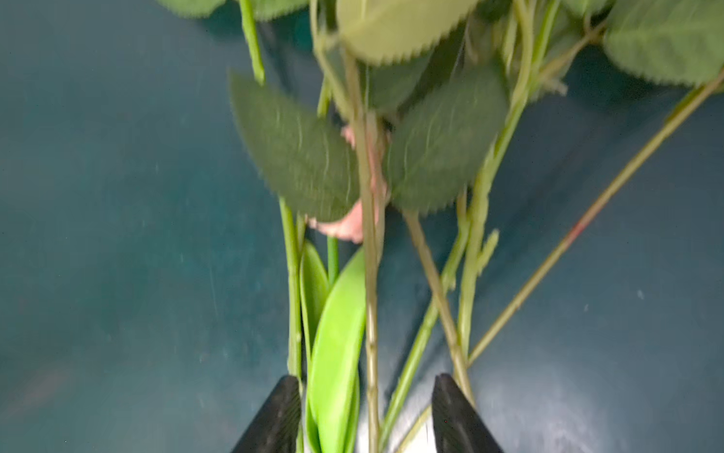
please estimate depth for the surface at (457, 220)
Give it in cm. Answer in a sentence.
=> The surface at (457, 220) sits about 14.5 centimeters away.
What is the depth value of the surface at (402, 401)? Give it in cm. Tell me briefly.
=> About 15.7 centimeters from the camera.
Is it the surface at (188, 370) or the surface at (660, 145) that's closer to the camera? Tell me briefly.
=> The surface at (660, 145), by the look of it.
